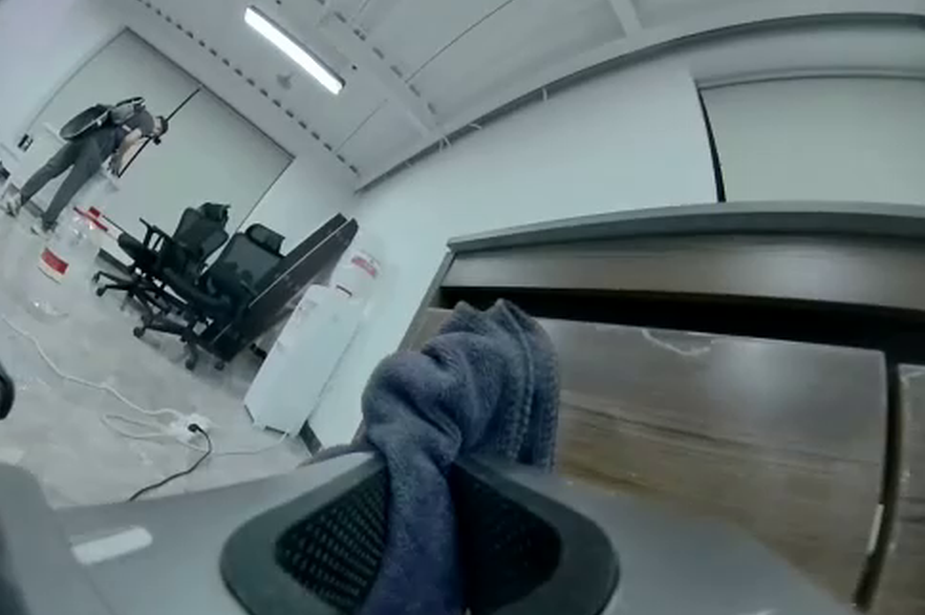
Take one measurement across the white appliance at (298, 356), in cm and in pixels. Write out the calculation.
Physical size ≈ 33.0 cm
Edge pixels: (276, 344), (329, 374)
Size in pixels = √((329 − 276)² + (374 − 344)²) = 61 px
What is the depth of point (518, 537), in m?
0.068
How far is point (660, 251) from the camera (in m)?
0.164
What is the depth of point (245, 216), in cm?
296.2
